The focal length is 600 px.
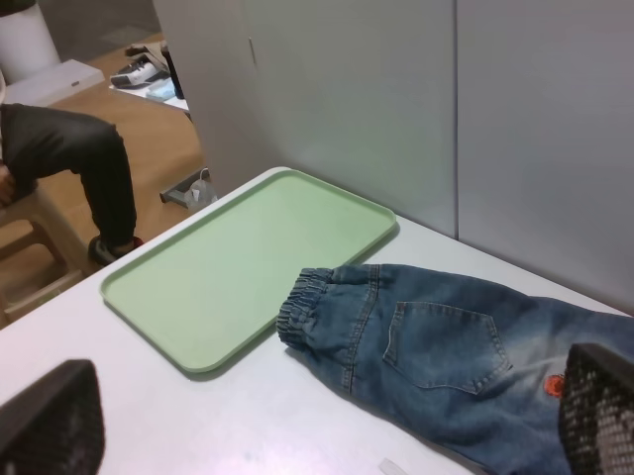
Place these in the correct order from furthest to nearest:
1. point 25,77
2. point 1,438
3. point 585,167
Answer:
1. point 25,77
2. point 585,167
3. point 1,438

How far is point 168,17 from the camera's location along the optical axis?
1.037 m

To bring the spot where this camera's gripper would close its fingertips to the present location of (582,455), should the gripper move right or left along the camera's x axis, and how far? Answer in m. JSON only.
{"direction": "right", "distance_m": 0.049}

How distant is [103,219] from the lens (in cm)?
164.2

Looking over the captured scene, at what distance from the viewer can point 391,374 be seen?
61.3 centimetres

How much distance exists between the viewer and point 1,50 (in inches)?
112.17

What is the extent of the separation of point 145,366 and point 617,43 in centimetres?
58.6

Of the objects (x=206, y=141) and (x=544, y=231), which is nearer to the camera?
(x=544, y=231)

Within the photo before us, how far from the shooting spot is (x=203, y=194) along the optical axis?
78.58 inches

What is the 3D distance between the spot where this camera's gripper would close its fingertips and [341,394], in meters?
0.540

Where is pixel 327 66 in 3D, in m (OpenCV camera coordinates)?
(0.011, -0.224, 0.790)

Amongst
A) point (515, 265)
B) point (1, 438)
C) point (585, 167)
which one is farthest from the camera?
point (515, 265)

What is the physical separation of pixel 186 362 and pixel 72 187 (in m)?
2.006

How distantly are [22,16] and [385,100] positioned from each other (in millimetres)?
2668

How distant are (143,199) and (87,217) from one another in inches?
8.69

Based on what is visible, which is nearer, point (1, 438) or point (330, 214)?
point (1, 438)

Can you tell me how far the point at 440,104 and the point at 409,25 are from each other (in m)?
0.093

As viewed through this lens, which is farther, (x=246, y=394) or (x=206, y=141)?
(x=206, y=141)

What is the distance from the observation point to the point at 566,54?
536 mm

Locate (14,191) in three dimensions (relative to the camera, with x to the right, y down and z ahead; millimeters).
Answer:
(-730, -113, 1460)

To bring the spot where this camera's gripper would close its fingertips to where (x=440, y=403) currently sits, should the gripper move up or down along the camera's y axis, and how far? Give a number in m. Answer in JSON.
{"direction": "down", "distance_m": 0.128}

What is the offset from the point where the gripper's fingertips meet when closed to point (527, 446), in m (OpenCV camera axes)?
(0.185, 0.158, 0.429)

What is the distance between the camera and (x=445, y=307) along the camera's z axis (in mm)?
670

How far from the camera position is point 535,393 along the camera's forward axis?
59.5 cm

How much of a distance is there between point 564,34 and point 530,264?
0.979 feet

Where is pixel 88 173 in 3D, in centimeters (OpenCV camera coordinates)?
(-57.0, -16.0, 150.3)

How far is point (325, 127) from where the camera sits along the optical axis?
87.8 cm
